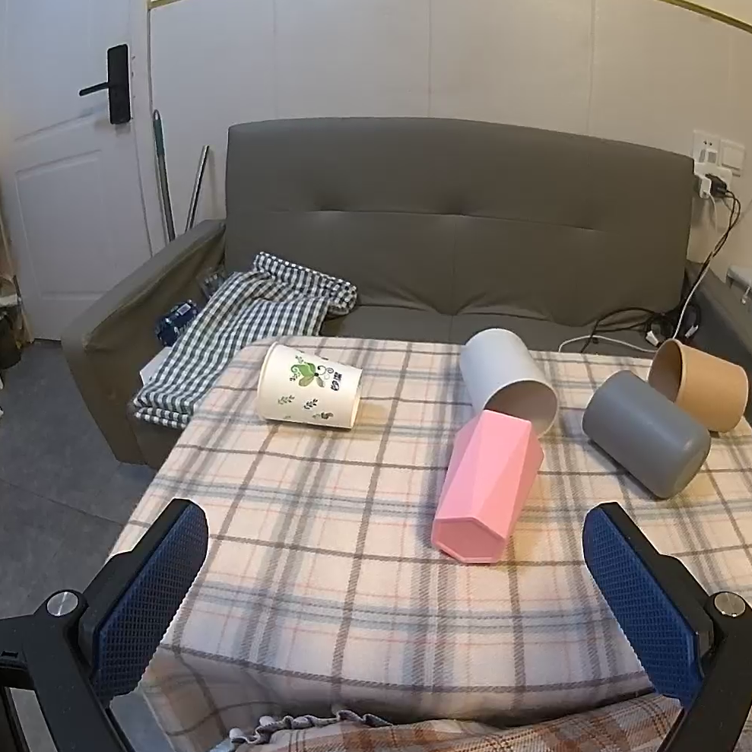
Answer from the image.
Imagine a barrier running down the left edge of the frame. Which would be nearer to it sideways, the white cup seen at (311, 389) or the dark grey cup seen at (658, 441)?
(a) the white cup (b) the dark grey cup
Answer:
(a) the white cup
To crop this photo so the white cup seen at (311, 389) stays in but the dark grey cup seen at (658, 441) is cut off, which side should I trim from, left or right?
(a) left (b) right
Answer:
(b) right
